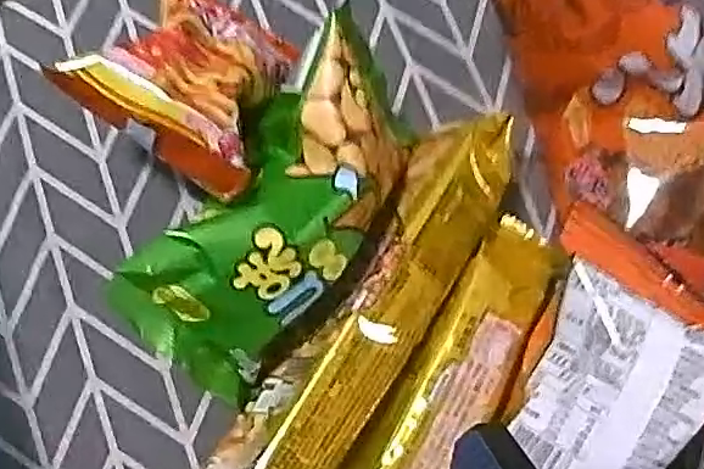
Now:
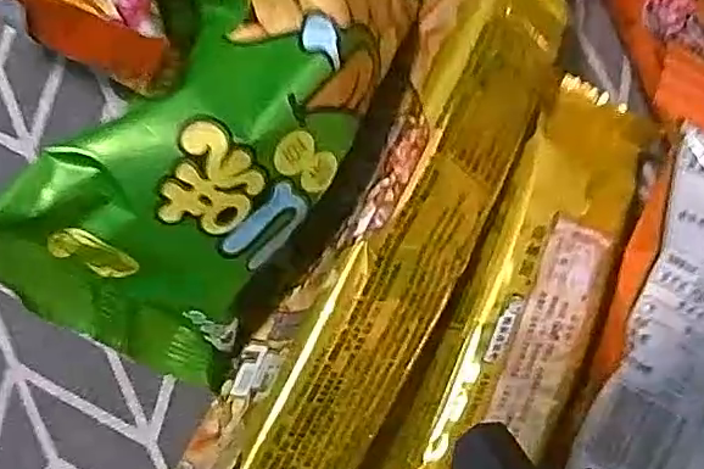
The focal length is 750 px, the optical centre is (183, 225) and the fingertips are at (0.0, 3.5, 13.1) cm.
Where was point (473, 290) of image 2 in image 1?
[425, 354]
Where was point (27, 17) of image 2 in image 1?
[155, 140]
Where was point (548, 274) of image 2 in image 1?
[476, 348]
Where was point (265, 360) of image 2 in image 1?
[281, 388]
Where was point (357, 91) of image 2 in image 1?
[364, 217]
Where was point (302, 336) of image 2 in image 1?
[311, 372]
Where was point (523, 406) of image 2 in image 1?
[452, 434]
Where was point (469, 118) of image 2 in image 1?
[434, 240]
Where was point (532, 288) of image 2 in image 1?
[465, 356]
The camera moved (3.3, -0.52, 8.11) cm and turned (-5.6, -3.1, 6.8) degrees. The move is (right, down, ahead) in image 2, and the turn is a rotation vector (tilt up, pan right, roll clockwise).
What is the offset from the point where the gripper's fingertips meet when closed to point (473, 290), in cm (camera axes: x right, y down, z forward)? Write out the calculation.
Match in image 1: (425, 354)
Lens distortion: too large to triangulate
Estimated depth ≈ 17.1 cm
Right of the camera ≈ 7.0 cm
Down from the camera ≈ 1.6 cm
Offset = (right, down, depth) − fingertips = (7.0, 1.6, 17.1) − (0.0, 3.5, 13.1) = (7.0, -1.9, 4.0) cm
Would closing now pinch that exact spot? no
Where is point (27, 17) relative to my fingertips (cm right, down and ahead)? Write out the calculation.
Match in image 1: (155, 140)
Lens distortion: small
Without the rotation = (155, 140) rotated by (5.6, 3.1, -6.8) degrees = (181, 67)
Shift in x = 181 − 27 = 154 px
Pixels from centre = 181 − 183 = -2 px
Depth = (focal length × move right − pixels from centre × move ahead) / shift = (750 × 3.3 − (-2) × 8.11) / 154 = (2475 − (-16.22)) / 154 = 2491.22 / 154 = 16.2 cm
Right of the camera ≈ -3.5 cm
Down from the camera ≈ -4.7 cm
Offset = (right, down, depth) − fingertips = (-3.5, -4.7, 16.2) − (0.0, 3.5, 13.1) = (-3.5, -8.2, 3.1) cm
Would closing now pinch that exact spot? no
